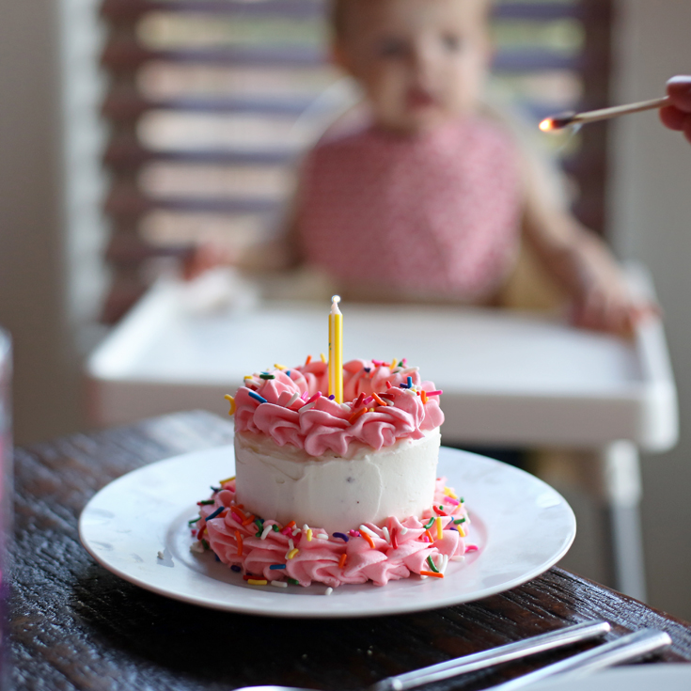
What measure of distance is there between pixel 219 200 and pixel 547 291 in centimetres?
91

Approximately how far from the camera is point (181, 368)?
3.94ft

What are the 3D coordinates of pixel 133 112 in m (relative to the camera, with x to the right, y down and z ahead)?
(-0.52, -0.57, 2.16)

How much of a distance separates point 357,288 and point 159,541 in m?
1.11

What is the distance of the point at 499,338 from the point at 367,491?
828 millimetres

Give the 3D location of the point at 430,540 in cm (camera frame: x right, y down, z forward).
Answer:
(5, 13, 57)

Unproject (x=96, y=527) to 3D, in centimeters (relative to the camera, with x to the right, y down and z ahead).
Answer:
(-17, 12, 59)

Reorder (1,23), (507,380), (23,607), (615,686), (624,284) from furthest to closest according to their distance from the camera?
(1,23)
(624,284)
(507,380)
(23,607)
(615,686)

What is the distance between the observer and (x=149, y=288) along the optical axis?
2195 millimetres

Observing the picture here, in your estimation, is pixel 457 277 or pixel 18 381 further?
pixel 18 381

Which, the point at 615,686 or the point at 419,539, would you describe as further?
the point at 419,539

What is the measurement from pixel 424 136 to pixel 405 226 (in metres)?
0.16

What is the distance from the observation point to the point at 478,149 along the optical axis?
1.61 metres

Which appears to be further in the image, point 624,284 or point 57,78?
point 57,78

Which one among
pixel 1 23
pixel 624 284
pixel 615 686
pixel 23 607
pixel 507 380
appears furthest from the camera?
pixel 1 23

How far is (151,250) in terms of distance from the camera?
2217 millimetres

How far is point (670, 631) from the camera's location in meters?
0.51

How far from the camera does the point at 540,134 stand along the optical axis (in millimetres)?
1844

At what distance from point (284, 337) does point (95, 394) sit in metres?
0.32

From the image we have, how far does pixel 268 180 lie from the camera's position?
222 centimetres

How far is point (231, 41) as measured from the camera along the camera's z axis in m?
2.15

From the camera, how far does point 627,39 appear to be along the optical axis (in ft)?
6.05

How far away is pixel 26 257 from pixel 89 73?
47 cm
